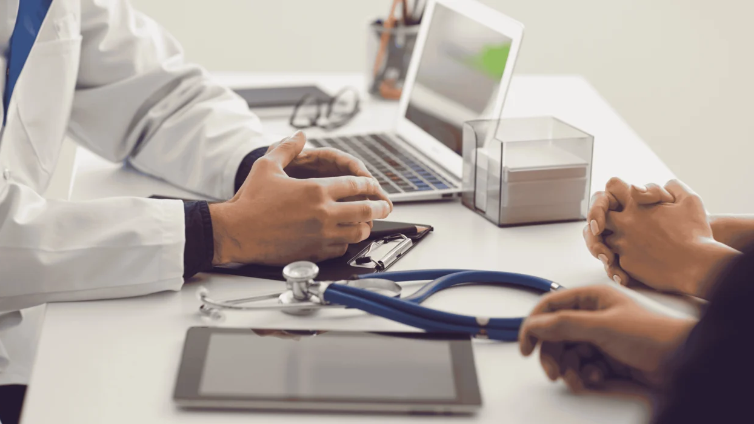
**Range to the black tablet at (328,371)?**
Maybe 99.0 centimetres.

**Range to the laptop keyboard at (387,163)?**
Maybe 146.7 centimetres.

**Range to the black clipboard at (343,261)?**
Maybe 117.6 centimetres.

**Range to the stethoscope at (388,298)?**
Maybe 104.1 centimetres.

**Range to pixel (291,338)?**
Maybe 103.4 centimetres.

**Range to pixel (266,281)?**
Maybe 115.1 centimetres.

